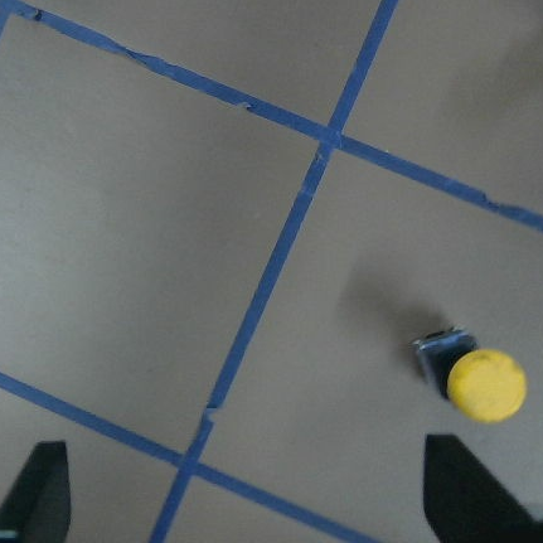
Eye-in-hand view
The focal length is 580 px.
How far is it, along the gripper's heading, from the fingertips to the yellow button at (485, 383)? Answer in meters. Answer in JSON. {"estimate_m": 0.142}
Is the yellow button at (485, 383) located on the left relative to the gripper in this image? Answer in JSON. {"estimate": false}
